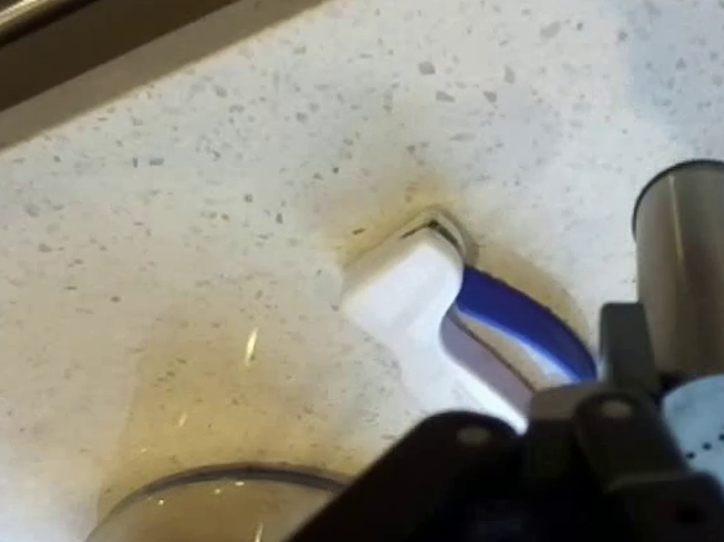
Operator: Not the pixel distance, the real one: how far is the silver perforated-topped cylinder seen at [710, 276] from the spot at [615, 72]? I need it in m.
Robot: 0.126
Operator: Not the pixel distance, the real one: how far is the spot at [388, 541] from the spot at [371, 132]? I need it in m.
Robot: 0.210
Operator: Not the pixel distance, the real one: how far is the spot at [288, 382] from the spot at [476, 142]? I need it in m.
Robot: 0.131
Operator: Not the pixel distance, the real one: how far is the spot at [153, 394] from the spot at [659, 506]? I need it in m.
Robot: 0.313
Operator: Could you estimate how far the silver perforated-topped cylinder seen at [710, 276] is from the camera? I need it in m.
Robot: 0.165
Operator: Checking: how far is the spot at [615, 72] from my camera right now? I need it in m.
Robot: 0.275
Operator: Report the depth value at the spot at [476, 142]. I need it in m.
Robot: 0.297
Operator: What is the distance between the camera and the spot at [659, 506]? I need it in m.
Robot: 0.094
